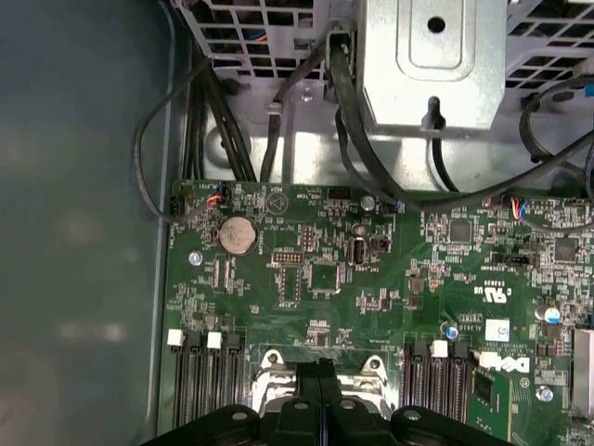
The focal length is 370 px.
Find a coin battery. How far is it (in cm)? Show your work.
Location: (237, 235)
Opposite edges: (225, 220), (250, 249)
Size in the image = √((250 − 225)² + (249 − 220)²) = 38 px
Actual size ≈ 2.1 cm
Depth = focal length × actual size ÷ size in the image = 370 × 2.1 ÷ 38 = 20.4 cm
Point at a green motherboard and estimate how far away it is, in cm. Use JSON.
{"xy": [371, 289], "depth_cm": 20.3}
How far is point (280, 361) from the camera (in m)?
0.198
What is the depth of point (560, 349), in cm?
19.8
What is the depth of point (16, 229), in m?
0.101
